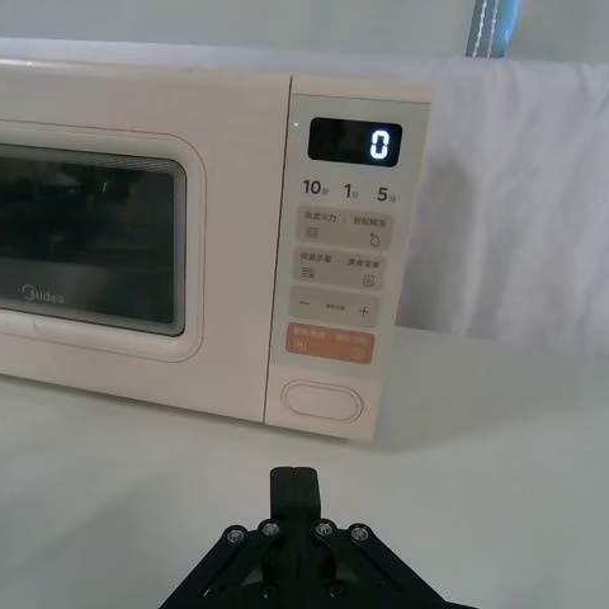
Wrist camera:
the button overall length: 6 centimeters.
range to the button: 36 centimeters.
